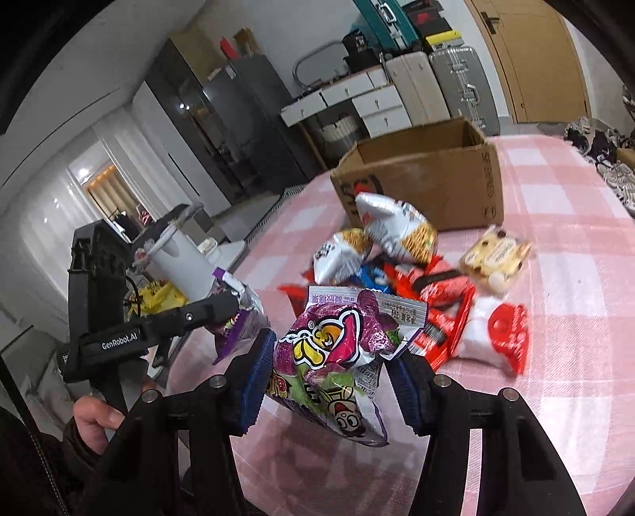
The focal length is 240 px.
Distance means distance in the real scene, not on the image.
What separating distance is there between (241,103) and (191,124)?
0.874 metres

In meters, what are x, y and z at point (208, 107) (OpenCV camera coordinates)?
(-1.220, -1.694, 1.807)

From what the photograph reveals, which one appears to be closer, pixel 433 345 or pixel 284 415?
pixel 433 345

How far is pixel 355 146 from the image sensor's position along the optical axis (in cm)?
35.7

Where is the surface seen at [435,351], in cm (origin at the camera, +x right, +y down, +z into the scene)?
(7.8, 5.6, 16.1)

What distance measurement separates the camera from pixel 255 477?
0.521 feet

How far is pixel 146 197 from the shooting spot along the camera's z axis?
99.62 inches

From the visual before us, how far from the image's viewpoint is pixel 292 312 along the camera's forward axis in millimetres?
301

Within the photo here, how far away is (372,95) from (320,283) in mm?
1735

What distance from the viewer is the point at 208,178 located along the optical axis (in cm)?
261.1

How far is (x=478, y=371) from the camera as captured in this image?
14.8 centimetres

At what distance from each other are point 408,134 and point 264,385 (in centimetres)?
37.5

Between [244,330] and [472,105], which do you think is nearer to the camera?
[244,330]

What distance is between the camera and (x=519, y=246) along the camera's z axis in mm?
181

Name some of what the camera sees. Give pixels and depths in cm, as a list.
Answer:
- white pot (178, 258): 63.1 cm
- cookie packet (495, 254): 19.0 cm

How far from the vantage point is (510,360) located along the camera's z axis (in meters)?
0.126

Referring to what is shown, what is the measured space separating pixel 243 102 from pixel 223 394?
230.5 centimetres

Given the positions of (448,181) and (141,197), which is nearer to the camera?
(448,181)
